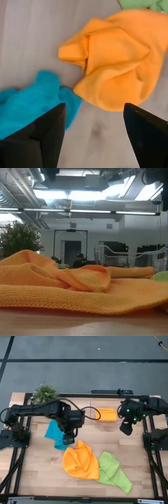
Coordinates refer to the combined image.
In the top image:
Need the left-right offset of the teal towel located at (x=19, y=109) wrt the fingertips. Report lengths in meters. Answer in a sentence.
Centering the tool tip on the teal towel located at (x=19, y=109) calls for a sideways translation of 0.129 m to the left.
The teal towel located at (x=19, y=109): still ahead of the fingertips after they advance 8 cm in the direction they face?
yep
